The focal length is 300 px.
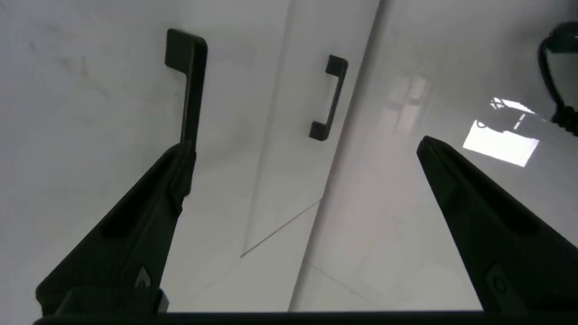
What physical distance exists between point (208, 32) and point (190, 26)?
0.01 meters

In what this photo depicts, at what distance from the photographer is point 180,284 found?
0.24 metres

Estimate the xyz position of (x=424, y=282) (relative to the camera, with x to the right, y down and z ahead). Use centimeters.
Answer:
(24.2, 20.2, 51.9)

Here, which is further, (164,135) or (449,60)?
(449,60)

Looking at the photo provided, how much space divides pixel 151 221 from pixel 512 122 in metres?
0.48

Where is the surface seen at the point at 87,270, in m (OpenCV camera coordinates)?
(-0.046, 0.023, 0.066)

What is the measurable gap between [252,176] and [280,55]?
0.341ft

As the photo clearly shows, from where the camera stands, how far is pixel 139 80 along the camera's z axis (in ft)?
0.49

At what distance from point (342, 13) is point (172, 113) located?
0.645 feet

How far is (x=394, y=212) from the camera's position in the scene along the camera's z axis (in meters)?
0.52

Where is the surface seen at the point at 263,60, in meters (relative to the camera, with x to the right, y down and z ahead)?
(-0.019, -0.079, 0.211)

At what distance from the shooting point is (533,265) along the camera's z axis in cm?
7.0

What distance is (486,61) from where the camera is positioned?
40.7 centimetres

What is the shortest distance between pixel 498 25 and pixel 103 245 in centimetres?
50.8

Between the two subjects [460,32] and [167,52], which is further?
[460,32]

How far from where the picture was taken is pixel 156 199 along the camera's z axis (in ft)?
0.29

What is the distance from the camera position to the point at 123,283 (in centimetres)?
6.7

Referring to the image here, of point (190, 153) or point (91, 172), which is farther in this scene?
point (91, 172)

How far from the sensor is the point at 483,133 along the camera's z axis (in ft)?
1.40

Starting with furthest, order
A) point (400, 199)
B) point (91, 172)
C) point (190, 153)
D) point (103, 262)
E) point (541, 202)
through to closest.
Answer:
point (400, 199) > point (541, 202) > point (91, 172) > point (190, 153) > point (103, 262)

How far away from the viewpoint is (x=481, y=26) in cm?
40.2

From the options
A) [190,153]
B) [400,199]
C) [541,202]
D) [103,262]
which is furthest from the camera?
[400,199]

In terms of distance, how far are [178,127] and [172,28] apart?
0.06 m
